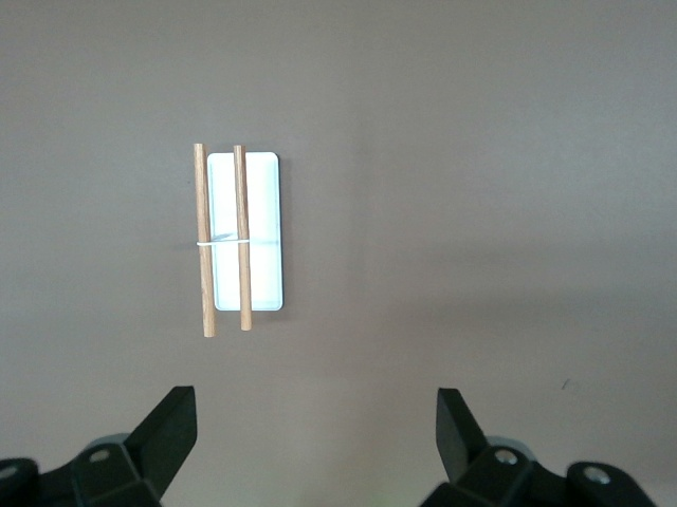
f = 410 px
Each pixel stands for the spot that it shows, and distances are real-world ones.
1. how far apart the point at 202,488 and the point at 172,419
26.8 inches
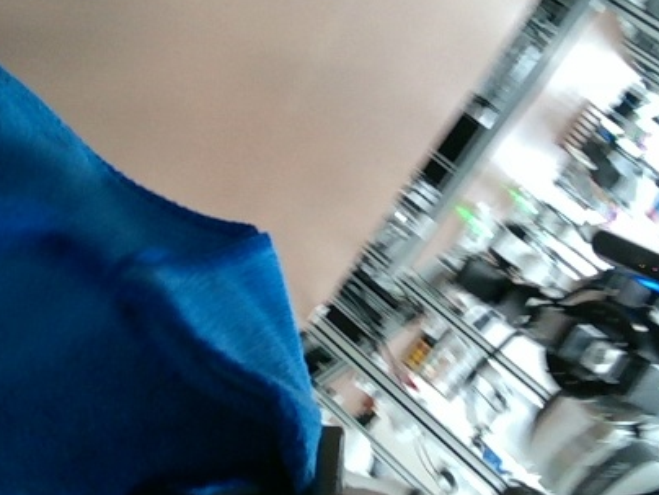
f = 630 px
2. how far apart the point at 159,438 and the point at 98,494
0.8 inches
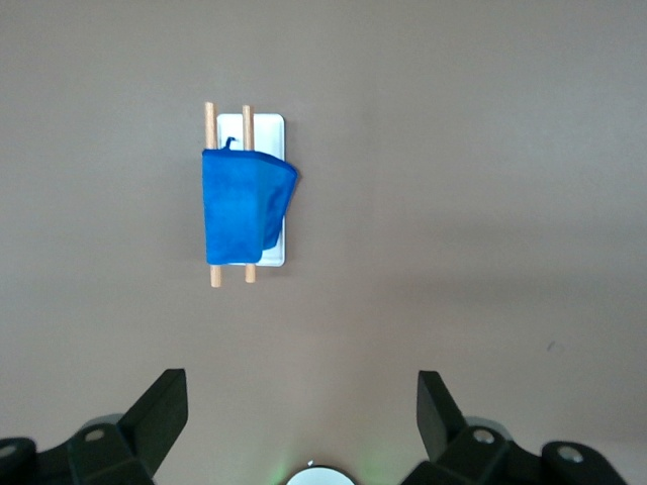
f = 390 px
3. how far apart the point at 213,356 and the point at 48,456
24.5 inches
